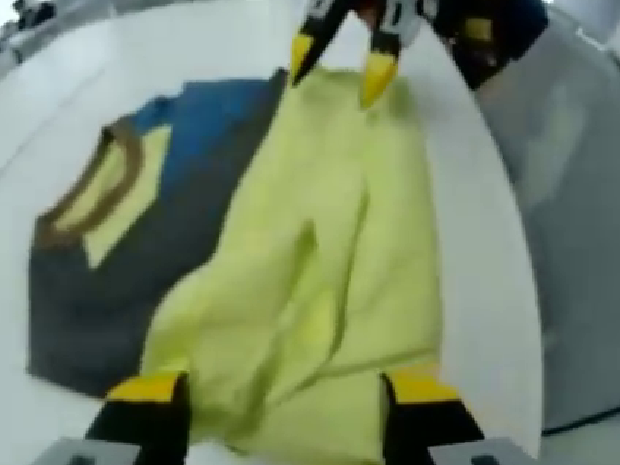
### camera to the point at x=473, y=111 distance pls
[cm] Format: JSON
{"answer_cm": 30.6}

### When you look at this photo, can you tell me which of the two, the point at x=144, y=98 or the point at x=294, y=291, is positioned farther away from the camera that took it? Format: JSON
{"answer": "point at x=144, y=98"}

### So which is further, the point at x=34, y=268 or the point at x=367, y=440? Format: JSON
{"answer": "point at x=34, y=268"}

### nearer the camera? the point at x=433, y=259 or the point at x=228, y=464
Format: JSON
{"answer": "point at x=228, y=464"}

